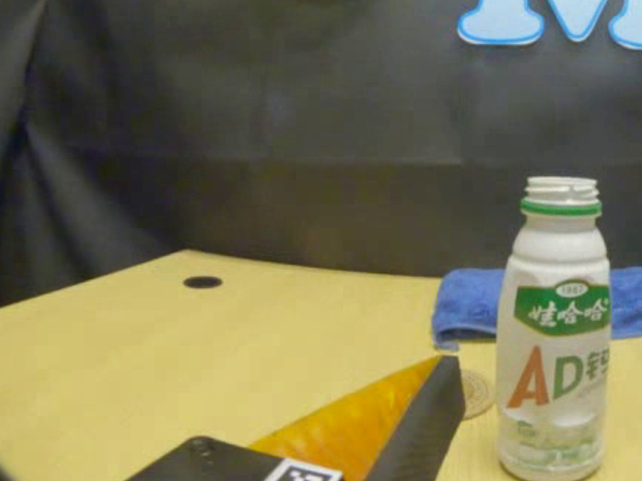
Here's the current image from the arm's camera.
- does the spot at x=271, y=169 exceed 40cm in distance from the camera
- Yes.
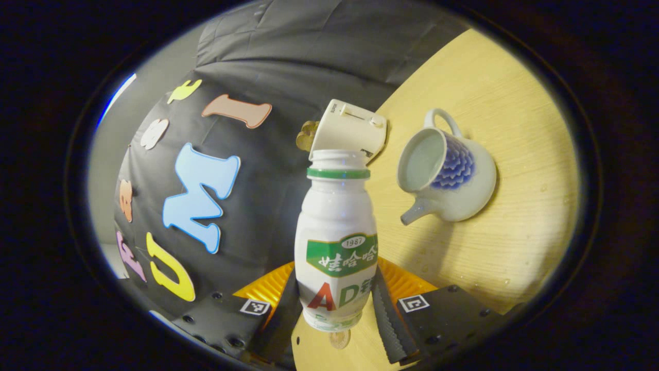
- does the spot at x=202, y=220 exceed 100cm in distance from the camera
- No.
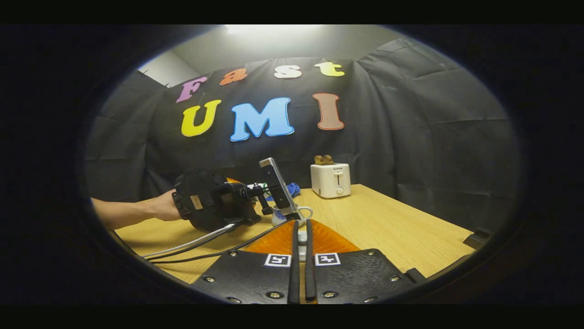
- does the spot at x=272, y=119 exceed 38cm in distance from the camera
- Yes.
